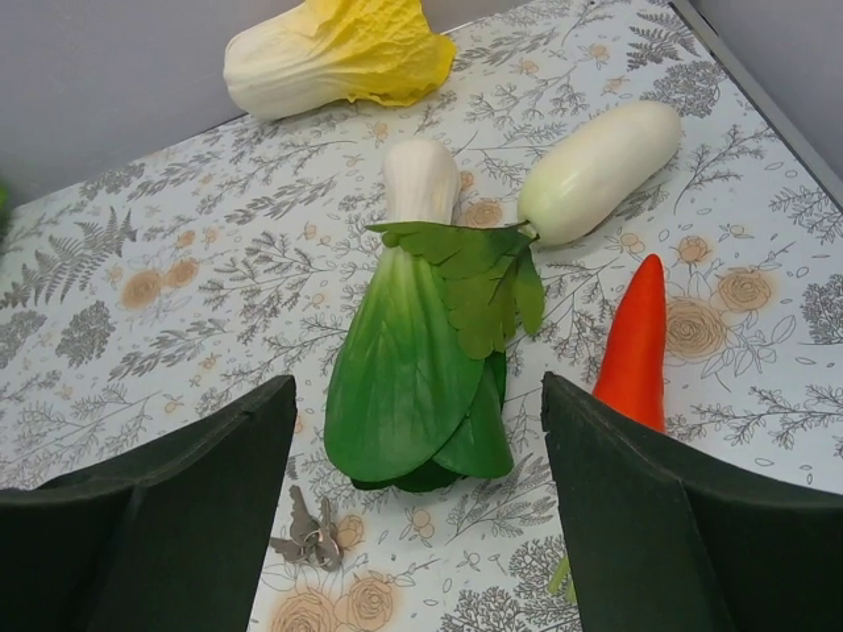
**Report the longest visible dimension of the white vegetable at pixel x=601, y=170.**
119 mm

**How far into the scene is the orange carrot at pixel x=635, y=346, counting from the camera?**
274 mm

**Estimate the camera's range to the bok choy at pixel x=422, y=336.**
279 mm

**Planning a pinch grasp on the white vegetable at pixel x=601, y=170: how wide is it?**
53 mm

